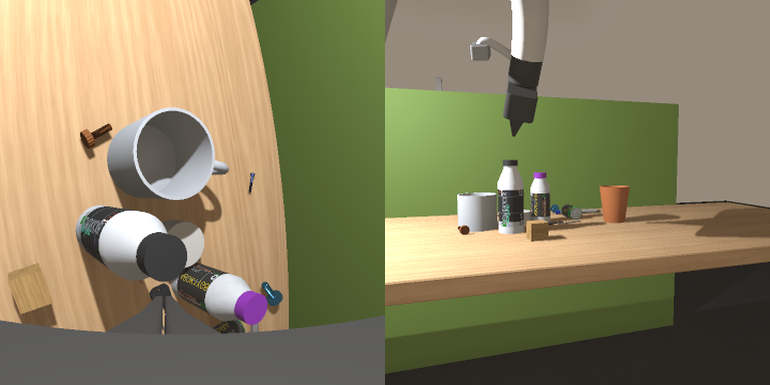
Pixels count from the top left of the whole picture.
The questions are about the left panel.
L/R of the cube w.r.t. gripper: left
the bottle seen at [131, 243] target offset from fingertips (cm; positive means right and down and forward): -2, 0, 7
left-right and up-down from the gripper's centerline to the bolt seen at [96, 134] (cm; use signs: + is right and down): -7, -7
